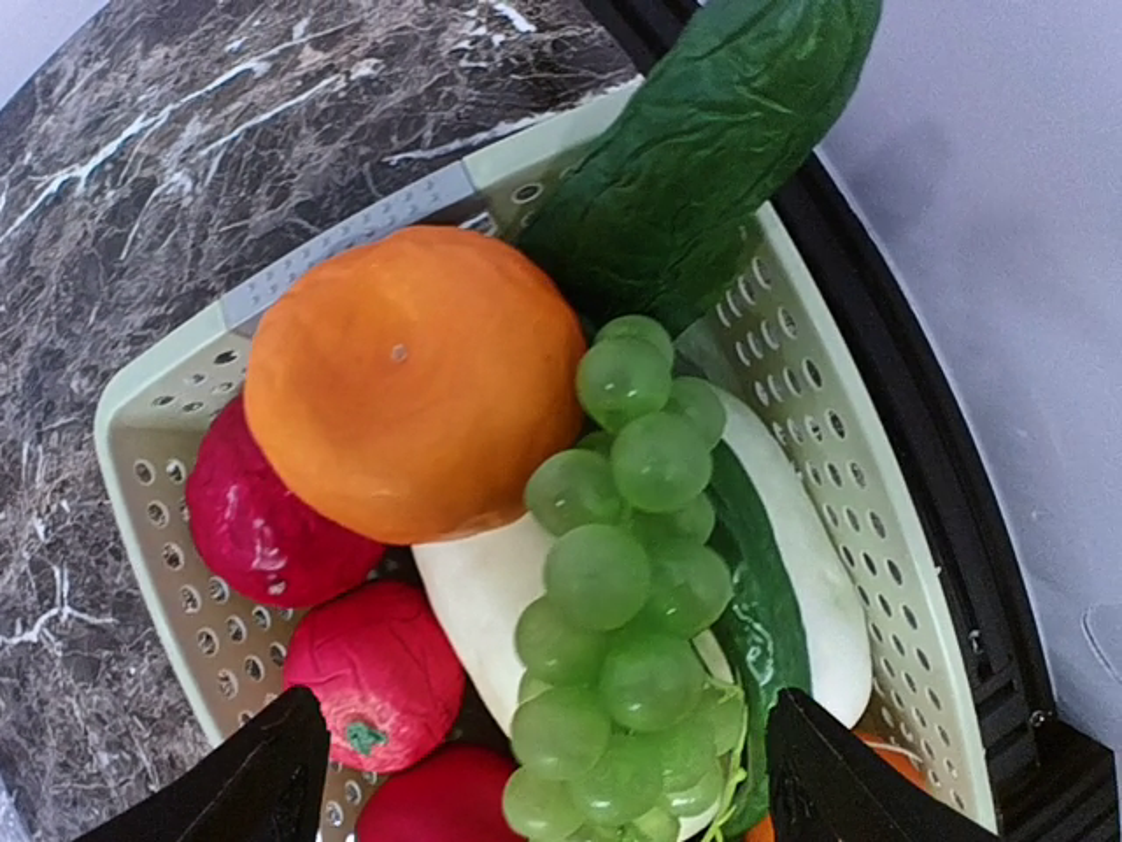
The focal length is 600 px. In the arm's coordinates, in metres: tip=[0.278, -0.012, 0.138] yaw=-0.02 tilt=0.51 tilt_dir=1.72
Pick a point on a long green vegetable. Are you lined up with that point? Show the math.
Long green vegetable: pixel (640, 232)
Where the gripper would land: (549, 715)
Offset right in the picture ≈ 0.018 m
Offset up in the picture ≈ 0.093 m
Picture right, in the arm's axes = (cos(yaw), sin(yaw)) = (cos(-0.02), sin(-0.02)) = (1.000, -0.020)
Picture up, in the arm's axes = (-sin(yaw), cos(yaw)) = (0.020, 1.000)
Move = offset right × picture right + offset up × picture up = 0.018 × (1.000, -0.020) + 0.093 × (0.020, 1.000) = (0.020, 0.093) m
Target = tip + move = (0.278, -0.012) + (0.020, 0.093) = (0.298, 0.081) m
Distance to move = √(0.020² + 0.093²) = 0.095 m
Lined up (within 0.02 m)? 0.095 ≥ 0.02, so no
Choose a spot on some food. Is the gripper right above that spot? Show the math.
Food: pixel (277, 551)
Where the gripper would land: (549, 715)
Offset right in the picture ≈ -0.082 m
Offset up in the picture ≈ 0.018 m
Picture right, in the arm's axes = (cos(yaw), sin(yaw)) = (cos(-0.02), sin(-0.02)) = (1.000, -0.020)
Picture up, in the arm's axes = (-sin(yaw), cos(yaw)) = (0.020, 1.000)
Move = offset right × picture right + offset up × picture up = -0.082 × (1.000, -0.020) + 0.018 × (0.020, 1.000) = (-0.082, 0.020) m
Target = tip + move = (0.278, -0.012) + (-0.082, 0.020) = (0.196, 0.008) m
Distance to move = √((-0.082)² + 0.020²) = 0.084 m
Lined up (within 0.02 m)? 0.084 ≥ 0.02, so no
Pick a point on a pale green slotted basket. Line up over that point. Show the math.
Pale green slotted basket: pixel (793, 369)
Where the gripper would land: (549, 715)
Offset right in the picture ≈ 0.063 m
Offset up in the picture ≈ 0.070 m
Picture right, in the arm's axes = (cos(yaw), sin(yaw)) = (cos(-0.02), sin(-0.02)) = (1.000, -0.020)
Picture up, in the arm's axes = (-sin(yaw), cos(yaw)) = (0.020, 1.000)
Move = offset right × picture right + offset up × picture up = 0.063 × (1.000, -0.020) + 0.070 × (0.020, 1.000) = (0.064, 0.069) m
Target = tip + move = (0.278, -0.012) + (0.064, 0.069) = (0.342, 0.057) m
Distance to move = √(0.064² + 0.069²) = 0.094 m
Lined up already (within 0.02 m)? 0.094 ≥ 0.02, so no
